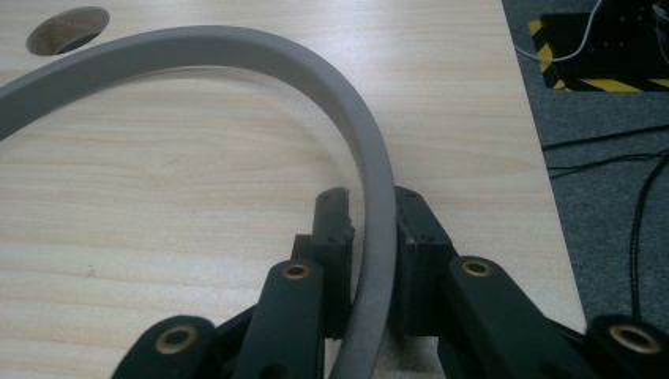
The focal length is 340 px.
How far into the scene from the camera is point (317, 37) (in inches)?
6.97

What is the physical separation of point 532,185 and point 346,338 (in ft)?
0.29

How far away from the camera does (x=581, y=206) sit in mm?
806

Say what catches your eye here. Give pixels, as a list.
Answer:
- grey ring [261,60]

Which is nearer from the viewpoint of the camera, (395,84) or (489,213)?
(489,213)

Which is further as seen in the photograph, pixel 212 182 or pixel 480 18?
pixel 480 18

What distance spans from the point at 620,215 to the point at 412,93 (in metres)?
0.90

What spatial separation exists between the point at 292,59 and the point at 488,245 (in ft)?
0.33

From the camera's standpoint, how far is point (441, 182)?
0.12 m

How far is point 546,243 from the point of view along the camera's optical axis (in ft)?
0.35

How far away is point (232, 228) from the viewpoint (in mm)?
124

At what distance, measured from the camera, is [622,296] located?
70.2 centimetres

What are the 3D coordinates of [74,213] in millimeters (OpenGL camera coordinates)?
(-102, -10, -134)

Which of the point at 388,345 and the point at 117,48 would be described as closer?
the point at 388,345

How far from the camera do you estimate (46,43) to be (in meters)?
0.21

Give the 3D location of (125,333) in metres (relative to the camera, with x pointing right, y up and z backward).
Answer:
(-0.066, -0.046, -0.108)

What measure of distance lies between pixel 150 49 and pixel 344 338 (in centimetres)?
16.6

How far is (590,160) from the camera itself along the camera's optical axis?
86.3cm
